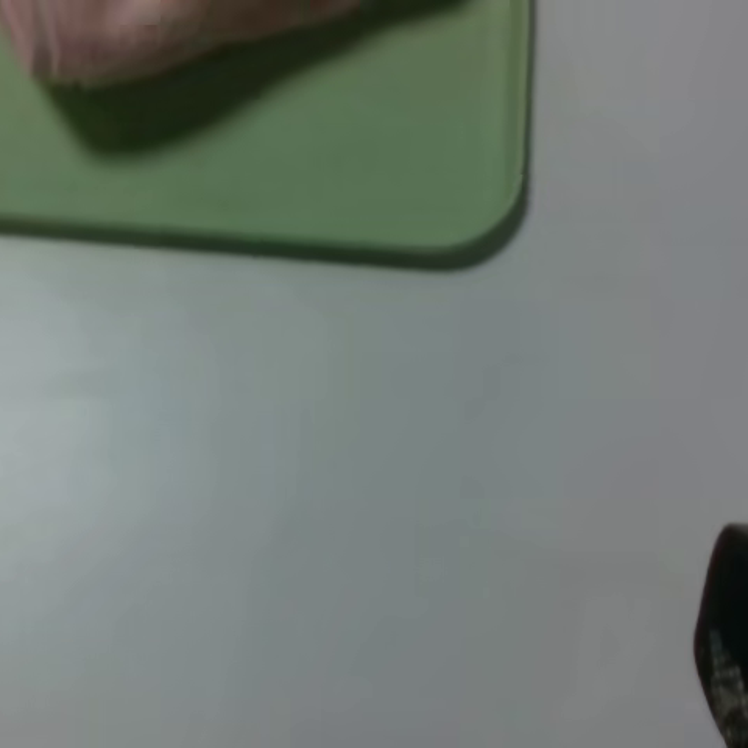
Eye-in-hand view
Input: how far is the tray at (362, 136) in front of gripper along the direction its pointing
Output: Looks like 26.4 centimeters.
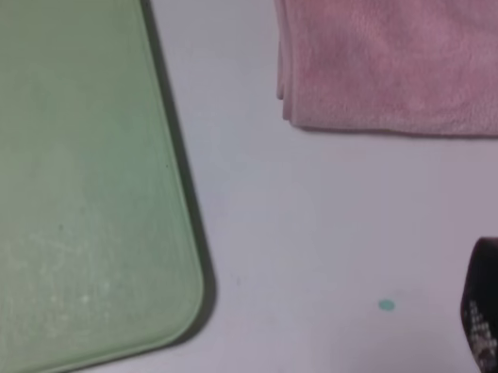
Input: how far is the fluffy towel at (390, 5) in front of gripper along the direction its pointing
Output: Looks like 26.3 centimeters.
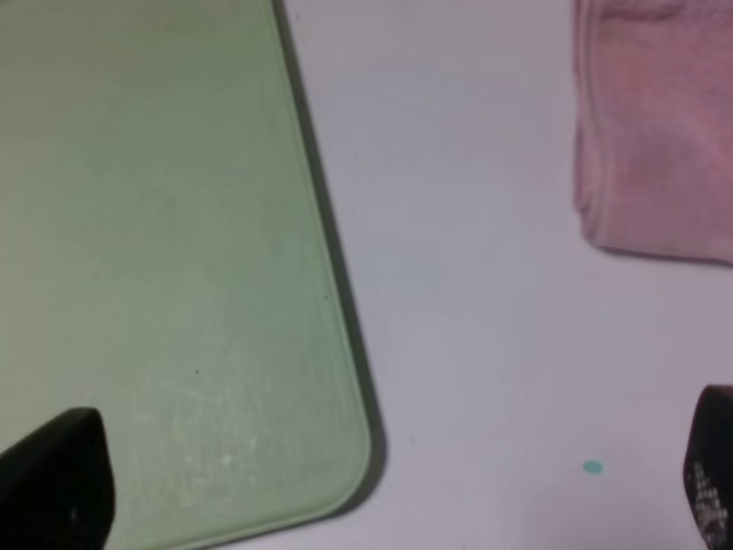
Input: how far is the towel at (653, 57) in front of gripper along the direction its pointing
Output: Looks like 29.3 centimeters.
